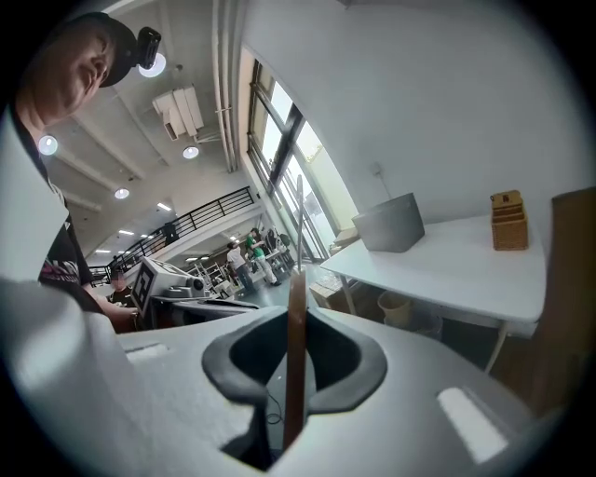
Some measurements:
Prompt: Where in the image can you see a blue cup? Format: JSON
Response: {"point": null}

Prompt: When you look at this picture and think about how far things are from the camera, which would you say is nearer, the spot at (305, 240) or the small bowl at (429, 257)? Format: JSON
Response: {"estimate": null}

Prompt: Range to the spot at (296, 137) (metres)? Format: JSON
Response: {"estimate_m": 2.19}

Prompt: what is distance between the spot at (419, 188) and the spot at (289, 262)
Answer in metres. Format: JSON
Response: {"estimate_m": 4.25}

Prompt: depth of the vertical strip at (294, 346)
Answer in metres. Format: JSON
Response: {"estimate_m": 0.09}

